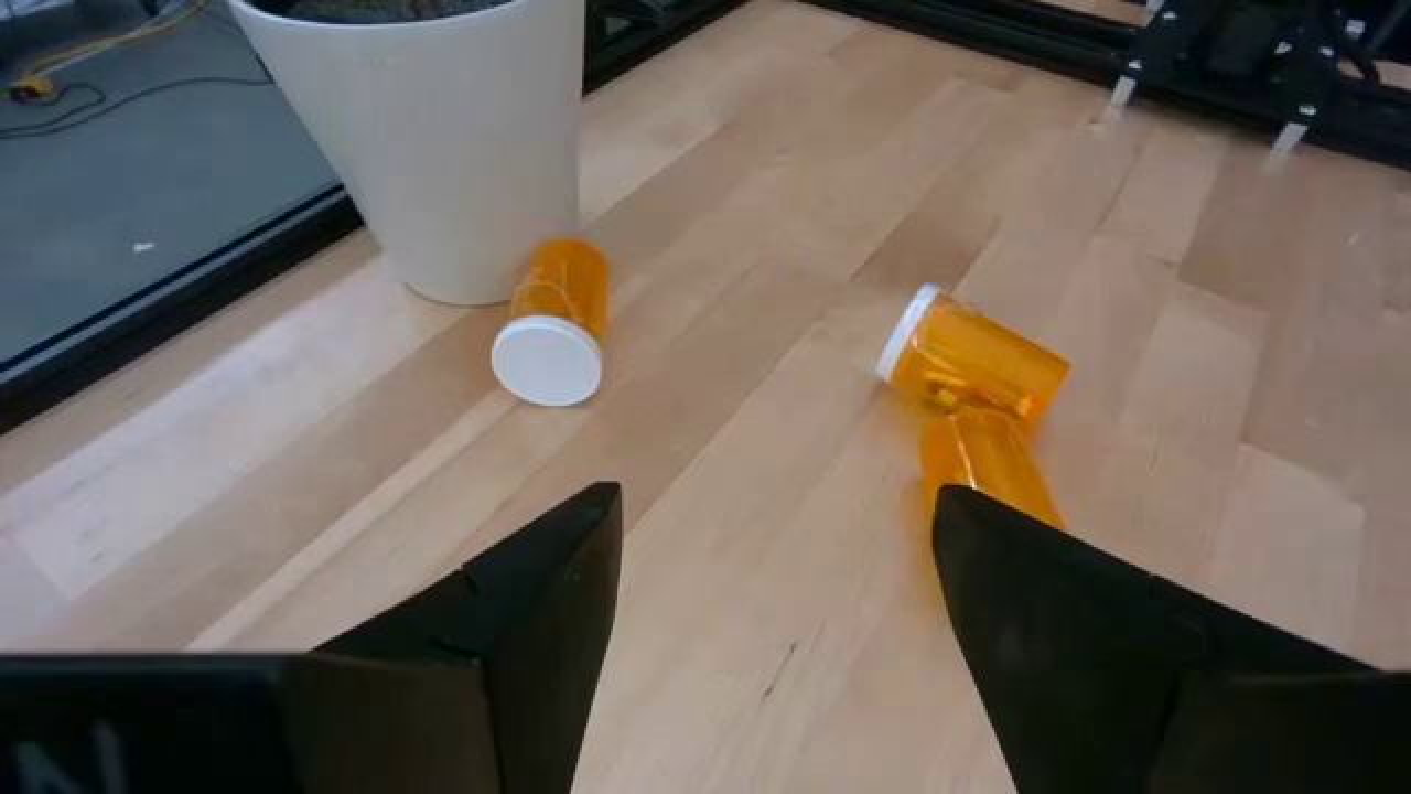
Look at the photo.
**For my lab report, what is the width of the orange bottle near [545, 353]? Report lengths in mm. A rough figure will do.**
40

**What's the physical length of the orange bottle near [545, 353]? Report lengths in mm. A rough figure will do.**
76

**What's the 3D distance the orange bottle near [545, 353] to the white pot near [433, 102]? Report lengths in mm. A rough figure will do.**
102

